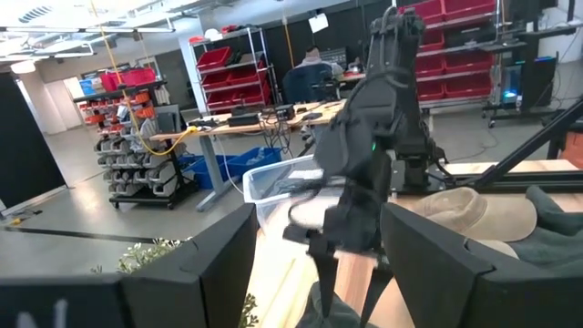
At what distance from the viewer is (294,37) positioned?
484.6 cm

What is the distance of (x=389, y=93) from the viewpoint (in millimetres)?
386

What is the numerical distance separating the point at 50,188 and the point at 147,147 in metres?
2.811

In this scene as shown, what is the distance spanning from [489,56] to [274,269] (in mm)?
4577

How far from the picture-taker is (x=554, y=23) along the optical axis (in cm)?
321.8

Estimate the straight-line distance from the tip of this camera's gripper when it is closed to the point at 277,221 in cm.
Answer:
44.3

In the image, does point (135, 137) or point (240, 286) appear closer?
point (240, 286)

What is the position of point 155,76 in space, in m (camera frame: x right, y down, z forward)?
(-1.524, -0.992, 3.223)

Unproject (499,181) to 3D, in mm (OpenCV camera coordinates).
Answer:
(485, 34, 689)

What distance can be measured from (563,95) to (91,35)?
7025mm

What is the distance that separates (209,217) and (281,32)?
343.7 cm

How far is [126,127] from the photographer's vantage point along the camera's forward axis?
10.468ft

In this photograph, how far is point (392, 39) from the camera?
0.447m

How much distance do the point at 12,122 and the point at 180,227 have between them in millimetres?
3429

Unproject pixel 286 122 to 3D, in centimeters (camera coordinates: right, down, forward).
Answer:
(-6.1, -36.5, 241.4)

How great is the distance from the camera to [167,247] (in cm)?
31.5

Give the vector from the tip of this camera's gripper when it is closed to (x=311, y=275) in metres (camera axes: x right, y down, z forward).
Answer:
(0.021, 0.180, 0.431)

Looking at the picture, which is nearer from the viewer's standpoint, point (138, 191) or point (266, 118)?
point (266, 118)

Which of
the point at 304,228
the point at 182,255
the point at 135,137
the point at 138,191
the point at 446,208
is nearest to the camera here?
the point at 182,255

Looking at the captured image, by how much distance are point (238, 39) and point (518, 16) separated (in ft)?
13.149

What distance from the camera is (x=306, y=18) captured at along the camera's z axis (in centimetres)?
470.5

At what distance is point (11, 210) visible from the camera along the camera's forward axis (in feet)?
13.553

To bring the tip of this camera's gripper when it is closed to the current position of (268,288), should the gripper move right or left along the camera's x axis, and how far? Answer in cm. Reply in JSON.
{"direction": "left", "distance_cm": 5.6}

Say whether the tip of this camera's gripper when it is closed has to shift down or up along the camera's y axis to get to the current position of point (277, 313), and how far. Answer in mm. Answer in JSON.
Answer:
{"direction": "down", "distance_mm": 217}

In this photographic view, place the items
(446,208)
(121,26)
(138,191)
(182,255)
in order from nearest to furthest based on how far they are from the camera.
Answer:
(182,255) < (446,208) < (138,191) < (121,26)

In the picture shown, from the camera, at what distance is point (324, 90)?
10.507 ft
